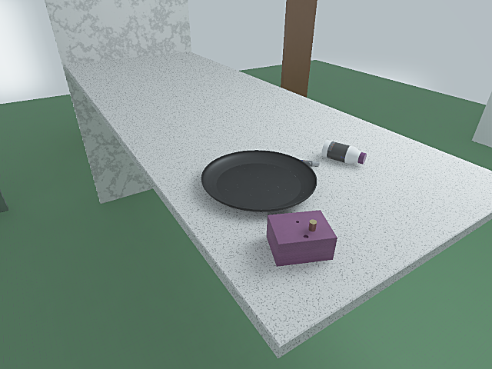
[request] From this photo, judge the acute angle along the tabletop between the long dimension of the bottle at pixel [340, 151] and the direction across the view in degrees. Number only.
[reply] 34
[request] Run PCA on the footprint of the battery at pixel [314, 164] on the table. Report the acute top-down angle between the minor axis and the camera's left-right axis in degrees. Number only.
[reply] 79
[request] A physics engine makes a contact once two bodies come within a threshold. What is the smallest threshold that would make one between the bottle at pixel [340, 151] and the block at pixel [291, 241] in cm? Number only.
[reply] 29
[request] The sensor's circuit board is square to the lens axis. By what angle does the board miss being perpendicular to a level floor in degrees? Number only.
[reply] 32
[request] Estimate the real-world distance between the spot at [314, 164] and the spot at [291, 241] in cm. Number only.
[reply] 36
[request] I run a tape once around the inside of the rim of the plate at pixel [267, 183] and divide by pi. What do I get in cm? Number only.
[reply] 26
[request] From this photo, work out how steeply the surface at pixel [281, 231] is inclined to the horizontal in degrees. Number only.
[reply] 0
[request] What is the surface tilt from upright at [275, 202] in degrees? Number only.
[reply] 89
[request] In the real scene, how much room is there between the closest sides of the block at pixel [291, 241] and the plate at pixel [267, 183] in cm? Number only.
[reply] 5
